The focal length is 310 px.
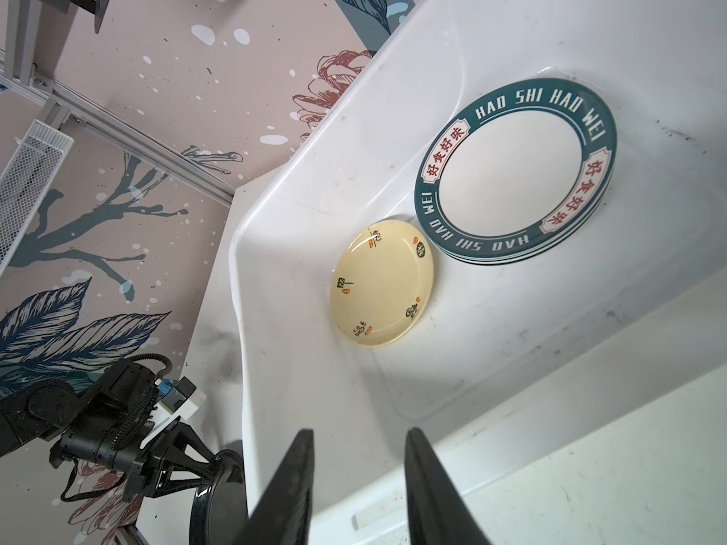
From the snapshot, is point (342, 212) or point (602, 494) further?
point (342, 212)

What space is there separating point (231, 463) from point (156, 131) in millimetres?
652

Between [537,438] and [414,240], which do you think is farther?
[414,240]

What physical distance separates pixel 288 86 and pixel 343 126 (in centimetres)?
27.3

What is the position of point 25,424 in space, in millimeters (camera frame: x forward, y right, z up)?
(378, -424, -178)

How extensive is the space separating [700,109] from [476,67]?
0.19 meters

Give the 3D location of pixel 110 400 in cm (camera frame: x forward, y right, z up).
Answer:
(43.5, -36.3, -17.2)

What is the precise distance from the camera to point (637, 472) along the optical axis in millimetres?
208

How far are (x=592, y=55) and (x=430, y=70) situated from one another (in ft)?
0.49

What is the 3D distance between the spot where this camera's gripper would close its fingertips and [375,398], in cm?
25.9

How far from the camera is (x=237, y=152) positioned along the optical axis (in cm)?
69.6

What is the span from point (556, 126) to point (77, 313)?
83.3cm

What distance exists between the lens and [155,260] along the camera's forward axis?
27.91 inches

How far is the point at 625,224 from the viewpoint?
0.822 ft

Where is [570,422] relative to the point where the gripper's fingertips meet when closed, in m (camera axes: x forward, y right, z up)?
(0.028, 0.084, -0.006)

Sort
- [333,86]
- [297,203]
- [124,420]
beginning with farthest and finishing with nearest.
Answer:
[333,86]
[124,420]
[297,203]

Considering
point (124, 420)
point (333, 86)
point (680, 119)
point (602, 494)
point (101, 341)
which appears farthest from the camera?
point (101, 341)

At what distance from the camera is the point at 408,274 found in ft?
1.20

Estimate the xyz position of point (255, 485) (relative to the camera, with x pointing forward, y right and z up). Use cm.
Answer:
(21.8, -7.7, -14.1)

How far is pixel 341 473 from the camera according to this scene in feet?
0.86

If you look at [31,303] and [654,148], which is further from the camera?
[31,303]

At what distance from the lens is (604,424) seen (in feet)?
0.38

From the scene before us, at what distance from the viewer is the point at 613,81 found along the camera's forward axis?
0.28 m

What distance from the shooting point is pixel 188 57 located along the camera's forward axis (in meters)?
0.50

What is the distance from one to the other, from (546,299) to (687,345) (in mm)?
166

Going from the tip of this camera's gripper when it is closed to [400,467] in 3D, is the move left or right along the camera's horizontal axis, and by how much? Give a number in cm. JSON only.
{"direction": "right", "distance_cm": 2.2}

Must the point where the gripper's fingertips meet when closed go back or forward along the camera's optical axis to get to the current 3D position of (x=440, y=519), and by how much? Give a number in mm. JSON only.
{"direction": "back", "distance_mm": 32}
